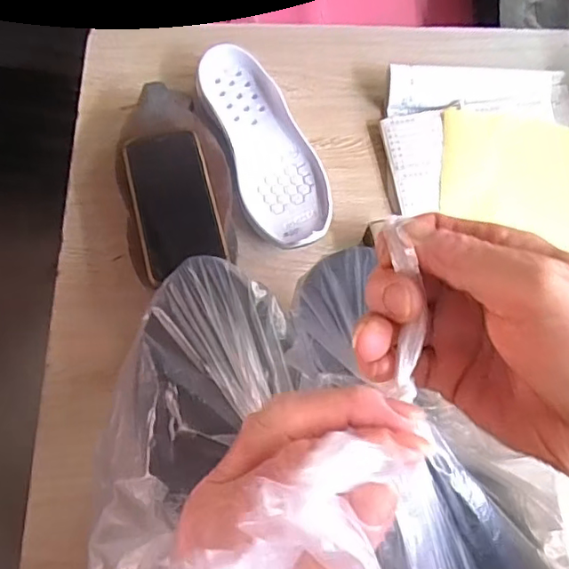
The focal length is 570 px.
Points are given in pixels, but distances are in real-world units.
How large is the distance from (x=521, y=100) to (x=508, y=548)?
1.867 feet

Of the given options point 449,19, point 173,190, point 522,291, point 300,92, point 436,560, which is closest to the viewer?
point 522,291

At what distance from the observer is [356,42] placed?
2.414 ft

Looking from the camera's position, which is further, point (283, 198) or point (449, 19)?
point (449, 19)

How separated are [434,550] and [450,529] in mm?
11

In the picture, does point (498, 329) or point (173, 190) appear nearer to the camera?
point (498, 329)

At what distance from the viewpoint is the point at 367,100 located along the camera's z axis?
70.1 centimetres

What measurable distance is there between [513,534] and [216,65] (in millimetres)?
582

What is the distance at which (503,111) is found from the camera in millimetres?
668

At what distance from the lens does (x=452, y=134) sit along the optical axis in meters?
0.66

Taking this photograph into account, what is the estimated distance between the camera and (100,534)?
333 mm

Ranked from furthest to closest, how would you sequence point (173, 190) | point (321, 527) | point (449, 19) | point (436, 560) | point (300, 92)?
point (449, 19) > point (300, 92) > point (173, 190) > point (436, 560) > point (321, 527)

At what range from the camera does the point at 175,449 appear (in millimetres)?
296

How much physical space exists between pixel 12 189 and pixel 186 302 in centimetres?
121.4

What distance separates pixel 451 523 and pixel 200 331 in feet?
0.53

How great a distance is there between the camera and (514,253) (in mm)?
218

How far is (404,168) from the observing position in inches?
25.64

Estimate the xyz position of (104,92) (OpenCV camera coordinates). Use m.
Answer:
(-0.216, -0.231, 0.683)

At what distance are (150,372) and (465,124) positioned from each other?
1.671ft

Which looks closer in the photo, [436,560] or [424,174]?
[436,560]

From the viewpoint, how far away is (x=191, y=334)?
323mm

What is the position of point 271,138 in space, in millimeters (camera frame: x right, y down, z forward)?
(-15, -168, 655)

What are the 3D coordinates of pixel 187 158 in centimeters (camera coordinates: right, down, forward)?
(-10.0, -12.9, 58.5)
